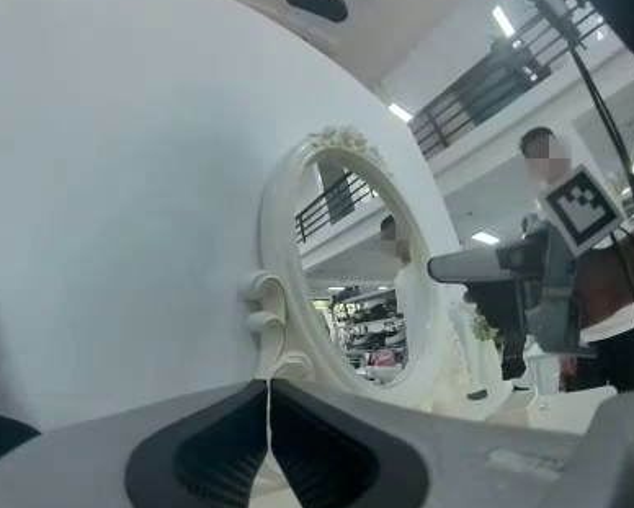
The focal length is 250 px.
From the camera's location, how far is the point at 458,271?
22.8cm

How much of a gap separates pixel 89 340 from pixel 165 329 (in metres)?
0.105

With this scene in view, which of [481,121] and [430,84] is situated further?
[430,84]

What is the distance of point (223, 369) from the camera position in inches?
12.67

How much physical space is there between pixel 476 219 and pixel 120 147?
15.641ft

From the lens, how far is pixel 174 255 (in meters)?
0.332

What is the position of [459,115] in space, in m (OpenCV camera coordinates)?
(1.969, -1.846, 2.949)

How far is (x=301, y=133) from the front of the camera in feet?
2.083

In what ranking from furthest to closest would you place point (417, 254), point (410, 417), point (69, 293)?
1. point (417, 254)
2. point (69, 293)
3. point (410, 417)

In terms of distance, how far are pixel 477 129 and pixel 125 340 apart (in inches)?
140.45

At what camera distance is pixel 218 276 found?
0.365 meters

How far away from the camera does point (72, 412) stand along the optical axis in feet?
0.590

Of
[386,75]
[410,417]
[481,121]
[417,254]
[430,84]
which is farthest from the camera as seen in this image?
[386,75]

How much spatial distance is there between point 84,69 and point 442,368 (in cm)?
110.2

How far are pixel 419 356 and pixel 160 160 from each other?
0.720 metres

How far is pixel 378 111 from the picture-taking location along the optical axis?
3.520 feet

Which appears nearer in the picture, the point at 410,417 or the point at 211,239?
the point at 410,417

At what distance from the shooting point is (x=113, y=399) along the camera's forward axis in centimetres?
21.9

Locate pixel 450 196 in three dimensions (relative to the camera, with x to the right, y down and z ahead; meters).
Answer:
(1.744, -0.739, 3.081)

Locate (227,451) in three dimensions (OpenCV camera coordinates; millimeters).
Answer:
(-29, 71, 69)

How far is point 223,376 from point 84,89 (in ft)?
1.976

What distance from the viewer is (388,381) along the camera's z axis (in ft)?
1.579

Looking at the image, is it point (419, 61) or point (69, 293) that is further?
point (419, 61)
